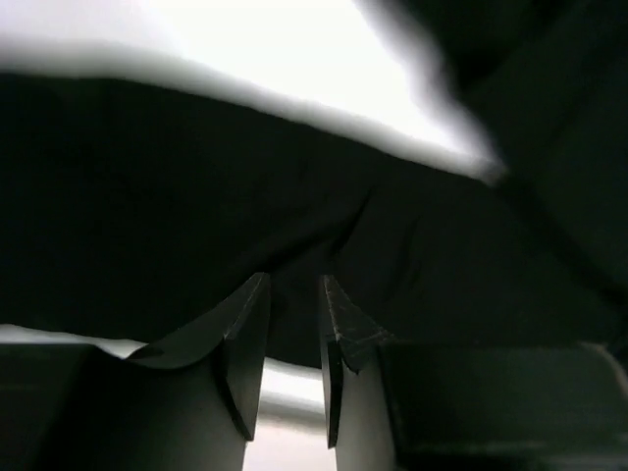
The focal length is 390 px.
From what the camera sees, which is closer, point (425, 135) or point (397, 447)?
point (397, 447)

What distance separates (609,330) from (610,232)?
0.161 m

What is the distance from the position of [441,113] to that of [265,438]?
37.0cm

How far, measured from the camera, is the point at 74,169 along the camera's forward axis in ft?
0.766

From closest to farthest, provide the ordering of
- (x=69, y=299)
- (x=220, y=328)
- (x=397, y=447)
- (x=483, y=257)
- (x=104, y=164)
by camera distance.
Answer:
(x=397, y=447)
(x=220, y=328)
(x=104, y=164)
(x=69, y=299)
(x=483, y=257)

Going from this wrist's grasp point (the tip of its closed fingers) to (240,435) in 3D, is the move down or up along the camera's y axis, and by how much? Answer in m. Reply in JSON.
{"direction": "down", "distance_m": 0.033}

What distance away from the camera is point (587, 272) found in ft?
1.252

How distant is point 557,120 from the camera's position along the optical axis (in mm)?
294

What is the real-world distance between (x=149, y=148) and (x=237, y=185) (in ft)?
0.201

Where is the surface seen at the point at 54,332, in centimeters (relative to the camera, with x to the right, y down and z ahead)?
(-19.2, 7.1, 29.0)

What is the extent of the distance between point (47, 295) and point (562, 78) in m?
0.405

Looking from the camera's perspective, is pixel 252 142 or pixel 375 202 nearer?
pixel 252 142

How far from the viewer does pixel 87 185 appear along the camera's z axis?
242 millimetres

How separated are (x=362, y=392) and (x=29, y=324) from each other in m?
0.318

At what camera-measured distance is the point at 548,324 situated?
0.424 m

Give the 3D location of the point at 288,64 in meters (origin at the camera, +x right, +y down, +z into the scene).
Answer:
(-0.011, -0.105, 0.231)

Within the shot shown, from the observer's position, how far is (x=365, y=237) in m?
0.322

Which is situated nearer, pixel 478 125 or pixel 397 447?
pixel 397 447

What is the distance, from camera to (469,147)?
297 millimetres

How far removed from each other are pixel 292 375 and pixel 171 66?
0.966 feet

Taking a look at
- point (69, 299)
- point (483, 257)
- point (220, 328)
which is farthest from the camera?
point (483, 257)

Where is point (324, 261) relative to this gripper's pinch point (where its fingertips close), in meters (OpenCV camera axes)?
(0.020, 0.002, 0.178)

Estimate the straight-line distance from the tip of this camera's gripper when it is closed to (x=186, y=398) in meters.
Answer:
0.095

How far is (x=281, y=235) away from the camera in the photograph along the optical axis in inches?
11.79

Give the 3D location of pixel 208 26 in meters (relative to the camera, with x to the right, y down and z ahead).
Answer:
(-0.054, -0.116, 0.209)

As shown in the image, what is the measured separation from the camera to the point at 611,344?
44.6 centimetres

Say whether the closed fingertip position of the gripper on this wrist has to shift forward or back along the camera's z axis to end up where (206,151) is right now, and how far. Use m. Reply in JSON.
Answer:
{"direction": "forward", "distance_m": 0.099}
